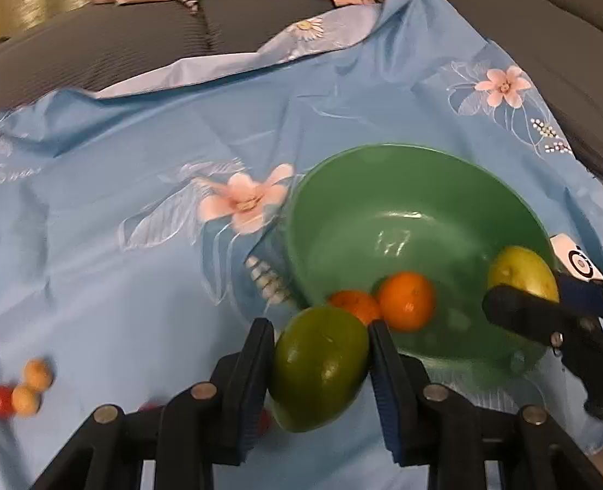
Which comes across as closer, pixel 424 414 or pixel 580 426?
pixel 424 414

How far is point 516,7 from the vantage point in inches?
20.34

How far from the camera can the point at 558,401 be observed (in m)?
0.20

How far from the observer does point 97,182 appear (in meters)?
0.36

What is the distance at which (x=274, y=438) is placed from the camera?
0.639ft

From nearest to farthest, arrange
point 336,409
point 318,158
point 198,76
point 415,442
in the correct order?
point 415,442, point 336,409, point 318,158, point 198,76

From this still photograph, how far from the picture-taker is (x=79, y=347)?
228mm

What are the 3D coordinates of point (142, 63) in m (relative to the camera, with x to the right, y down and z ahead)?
(-0.262, -0.291, 0.440)

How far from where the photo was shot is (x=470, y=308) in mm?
255

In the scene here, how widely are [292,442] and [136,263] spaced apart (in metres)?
0.20

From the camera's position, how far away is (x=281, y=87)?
50.7 cm

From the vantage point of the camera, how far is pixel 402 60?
1.908 ft

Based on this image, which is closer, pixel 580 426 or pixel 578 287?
pixel 578 287

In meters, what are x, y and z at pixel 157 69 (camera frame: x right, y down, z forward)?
(-0.240, -0.284, 0.454)

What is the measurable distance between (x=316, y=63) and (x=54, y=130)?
44.4 cm

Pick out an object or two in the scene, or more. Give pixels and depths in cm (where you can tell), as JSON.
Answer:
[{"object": "blue flowered cloth", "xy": [105, 243], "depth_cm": 26.5}, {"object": "grey sofa", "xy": [596, 25]}, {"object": "green bowl", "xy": [351, 194], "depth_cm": 29.0}, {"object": "green mango", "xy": [318, 368], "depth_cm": 9.4}]

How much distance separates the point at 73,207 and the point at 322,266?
295 millimetres

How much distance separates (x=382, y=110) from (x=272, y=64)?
0.20 metres
